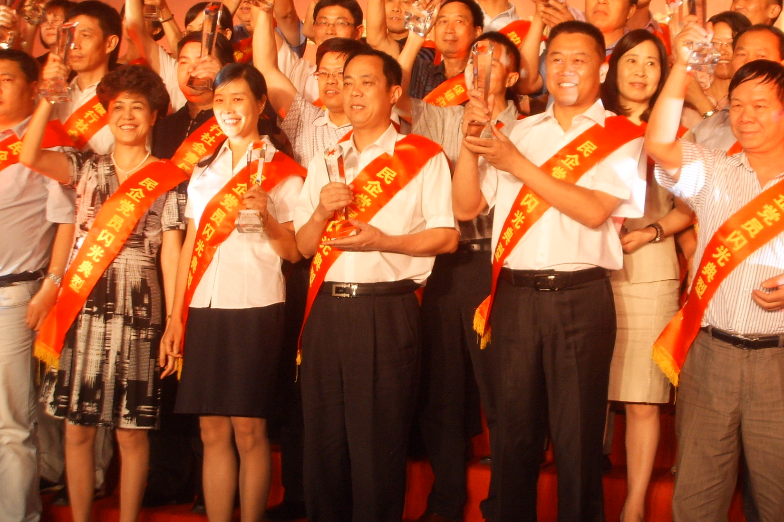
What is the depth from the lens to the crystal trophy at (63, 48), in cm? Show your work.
Edge pixels: (62, 22), (53, 103)
Physical size across the line of sight ≈ 26.1 cm
Size in pixels = √((62 − 53)² + (103 − 22)²) = 81 px
Focal length ≈ 1260 px
Distance = focal length × physical size ÷ size in pixels = 1260 × 26.1 ÷ 81 = 406.0 cm
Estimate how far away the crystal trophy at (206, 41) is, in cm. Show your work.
Edge pixels: (210, 2), (197, 91)
Physical size across the line of sight ≈ 29.6 cm
Size in pixels = √((210 − 197)² + (91 − 2)²) = 90 px
Distance = focal length × physical size ÷ size in pixels = 1260 × 29.6 ÷ 90 = 414.4 cm
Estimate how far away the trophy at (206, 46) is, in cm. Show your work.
Edge pixels: (210, 2), (198, 90)
Physical size across the line of sight ≈ 29.6 cm
Size in pixels = √((210 − 198)² + (90 − 2)²) = 89 px
Distance = focal length × physical size ÷ size in pixels = 1260 × 29.6 ÷ 89 = 419.1 cm
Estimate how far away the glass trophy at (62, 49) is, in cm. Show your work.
Edge pixels: (62, 22), (53, 103)
Physical size across the line of sight ≈ 26.0 cm
Size in pixels = √((62 − 53)² + (103 − 22)²) = 81 px
Distance = focal length × physical size ÷ size in pixels = 1260 × 26.0 ÷ 81 = 404.4 cm
